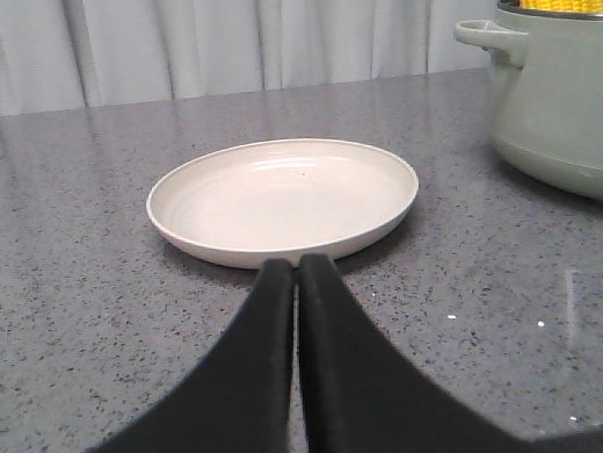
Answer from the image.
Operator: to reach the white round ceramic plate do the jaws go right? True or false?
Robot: False.
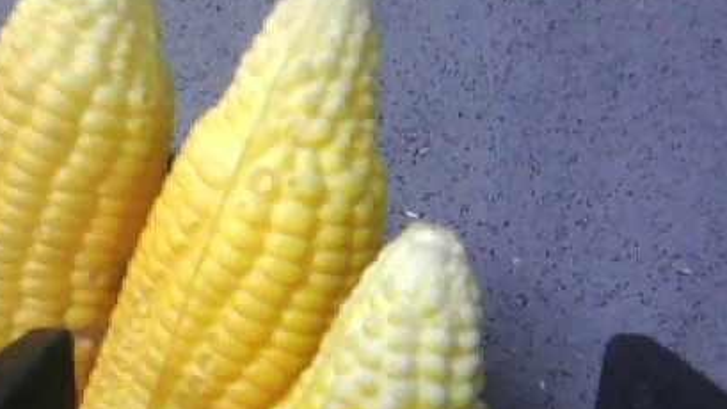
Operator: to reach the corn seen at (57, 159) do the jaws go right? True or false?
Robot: False.
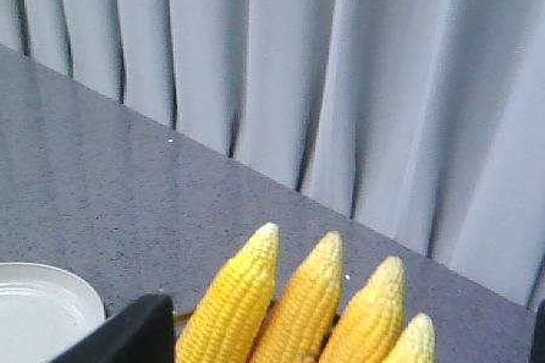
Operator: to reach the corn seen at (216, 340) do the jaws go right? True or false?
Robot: False.
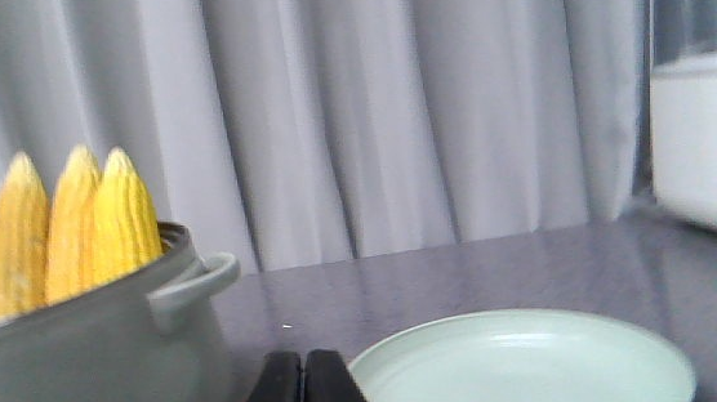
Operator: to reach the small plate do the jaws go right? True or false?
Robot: True.
